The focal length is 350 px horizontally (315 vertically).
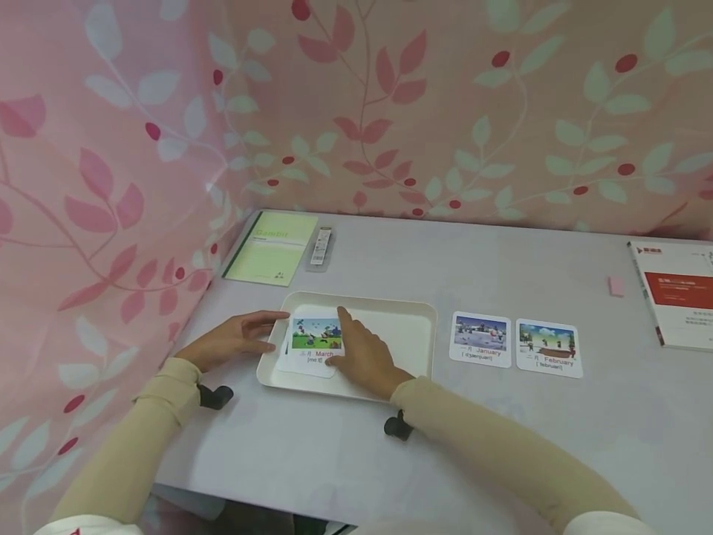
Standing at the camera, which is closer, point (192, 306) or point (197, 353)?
point (197, 353)

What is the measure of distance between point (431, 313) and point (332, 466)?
29.4 cm

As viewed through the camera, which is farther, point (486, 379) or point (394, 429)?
point (486, 379)

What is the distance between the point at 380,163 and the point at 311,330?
1.156ft

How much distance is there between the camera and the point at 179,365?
0.48 meters

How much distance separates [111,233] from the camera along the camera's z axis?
0.42 metres

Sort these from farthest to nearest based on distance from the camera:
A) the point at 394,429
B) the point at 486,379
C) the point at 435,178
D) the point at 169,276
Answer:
the point at 435,178 → the point at 169,276 → the point at 486,379 → the point at 394,429

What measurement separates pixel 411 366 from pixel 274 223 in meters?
0.47

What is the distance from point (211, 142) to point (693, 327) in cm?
84.1

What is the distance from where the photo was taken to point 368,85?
535 mm

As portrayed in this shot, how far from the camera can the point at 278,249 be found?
2.459 feet

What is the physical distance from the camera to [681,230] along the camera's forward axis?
0.66m

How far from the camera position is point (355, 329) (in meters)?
0.53

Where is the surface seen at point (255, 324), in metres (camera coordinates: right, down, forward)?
(-0.170, 0.107, 0.600)

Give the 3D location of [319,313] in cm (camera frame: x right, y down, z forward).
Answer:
(-6.2, 8.7, 59.8)

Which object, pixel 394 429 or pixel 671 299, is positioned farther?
pixel 671 299

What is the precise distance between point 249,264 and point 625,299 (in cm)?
71.5

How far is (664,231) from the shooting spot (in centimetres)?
65.7

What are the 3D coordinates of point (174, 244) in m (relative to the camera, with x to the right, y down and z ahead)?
(-0.273, -0.039, 0.545)

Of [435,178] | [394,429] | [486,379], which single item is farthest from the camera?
[435,178]

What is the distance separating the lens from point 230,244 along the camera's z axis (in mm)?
778

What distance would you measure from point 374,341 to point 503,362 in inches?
8.53

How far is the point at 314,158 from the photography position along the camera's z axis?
2.252 feet
